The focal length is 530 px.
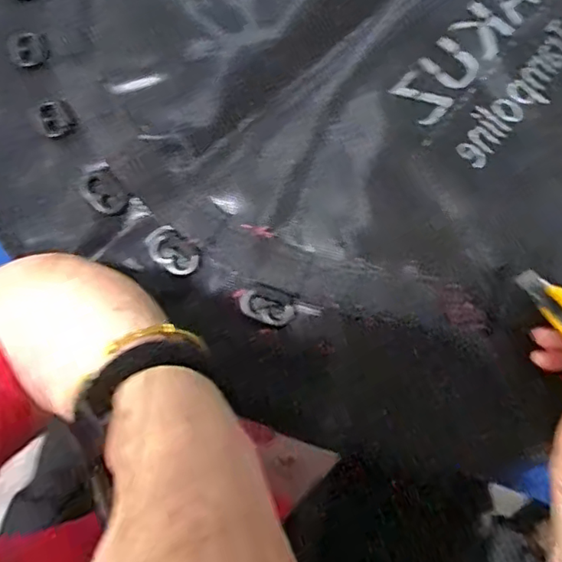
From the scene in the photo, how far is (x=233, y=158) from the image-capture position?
450 mm

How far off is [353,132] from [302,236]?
10.4cm

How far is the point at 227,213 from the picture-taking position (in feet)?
1.445

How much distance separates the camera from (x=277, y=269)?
1.417ft

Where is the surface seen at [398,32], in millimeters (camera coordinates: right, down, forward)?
(112, -238, 466)

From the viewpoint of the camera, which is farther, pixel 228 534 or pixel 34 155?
pixel 34 155

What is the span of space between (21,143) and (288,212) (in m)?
0.229

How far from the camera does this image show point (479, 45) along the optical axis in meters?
0.460

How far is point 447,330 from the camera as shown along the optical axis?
427mm

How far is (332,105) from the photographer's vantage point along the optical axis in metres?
0.453

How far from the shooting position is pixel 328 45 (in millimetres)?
467

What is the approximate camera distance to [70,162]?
0.443m

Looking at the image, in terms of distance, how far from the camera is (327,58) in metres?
0.463

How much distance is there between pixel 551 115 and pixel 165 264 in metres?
0.368

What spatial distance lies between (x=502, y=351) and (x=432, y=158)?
0.163 m

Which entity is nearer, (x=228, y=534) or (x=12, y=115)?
(x=228, y=534)

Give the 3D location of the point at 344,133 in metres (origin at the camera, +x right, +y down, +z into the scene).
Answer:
(0.055, -0.131, 0.447)

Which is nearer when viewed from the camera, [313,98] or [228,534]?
[228,534]

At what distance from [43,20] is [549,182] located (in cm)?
48.5

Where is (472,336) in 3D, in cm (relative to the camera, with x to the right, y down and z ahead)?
(14.9, 3.8, 42.4)

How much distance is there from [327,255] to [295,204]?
0.050 m
